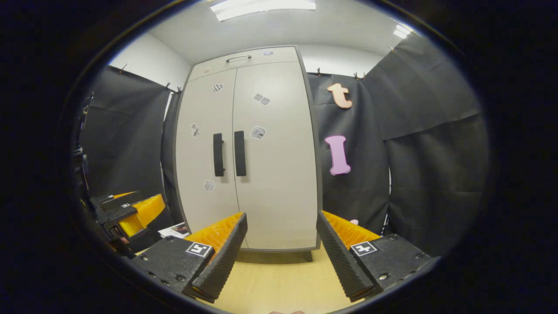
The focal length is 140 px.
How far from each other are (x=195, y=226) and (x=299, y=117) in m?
0.619

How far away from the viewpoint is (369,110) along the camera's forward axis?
3.010 feet

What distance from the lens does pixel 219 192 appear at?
16.95 inches

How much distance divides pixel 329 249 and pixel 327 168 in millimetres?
889

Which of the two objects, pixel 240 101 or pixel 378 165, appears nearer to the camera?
pixel 240 101

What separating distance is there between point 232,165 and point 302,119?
27.5cm

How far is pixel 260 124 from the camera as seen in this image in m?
0.420

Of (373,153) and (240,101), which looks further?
(373,153)

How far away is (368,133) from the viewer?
914 millimetres

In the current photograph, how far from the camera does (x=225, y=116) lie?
43.1 centimetres

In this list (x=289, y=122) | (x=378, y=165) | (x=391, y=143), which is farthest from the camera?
(x=378, y=165)

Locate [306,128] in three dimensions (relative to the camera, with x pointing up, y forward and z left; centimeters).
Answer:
(10.8, 40.9, -8.1)

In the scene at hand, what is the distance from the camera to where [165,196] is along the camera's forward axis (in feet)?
2.868

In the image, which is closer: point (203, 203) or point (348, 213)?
point (203, 203)

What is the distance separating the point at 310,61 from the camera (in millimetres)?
1030

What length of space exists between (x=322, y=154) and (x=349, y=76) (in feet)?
3.031

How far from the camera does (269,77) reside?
16.82 inches

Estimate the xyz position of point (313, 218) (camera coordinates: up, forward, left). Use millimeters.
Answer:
(-214, 412, -109)

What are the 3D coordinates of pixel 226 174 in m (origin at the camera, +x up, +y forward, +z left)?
(-0.053, 0.429, 0.174)

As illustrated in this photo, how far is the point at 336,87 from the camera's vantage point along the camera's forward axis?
96.0cm

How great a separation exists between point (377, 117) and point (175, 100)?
1806 millimetres

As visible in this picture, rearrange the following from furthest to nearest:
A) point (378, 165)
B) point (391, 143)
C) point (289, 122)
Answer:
point (378, 165) > point (391, 143) > point (289, 122)

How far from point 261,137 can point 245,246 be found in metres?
0.471
